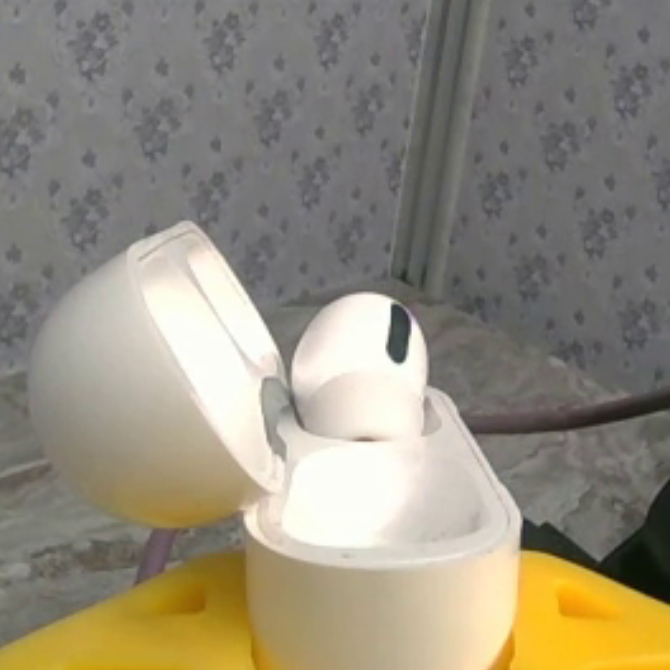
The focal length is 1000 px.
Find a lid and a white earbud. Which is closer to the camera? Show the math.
Lid: pixel (156, 369), depth ≈ 6.7 cm
White earbud: pixel (359, 376), depth ≈ 9.3 cm
Comparison: 6.7 < 9.3
Closer to the camera: lid
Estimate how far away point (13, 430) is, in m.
0.645
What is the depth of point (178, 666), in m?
0.069
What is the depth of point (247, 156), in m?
0.841
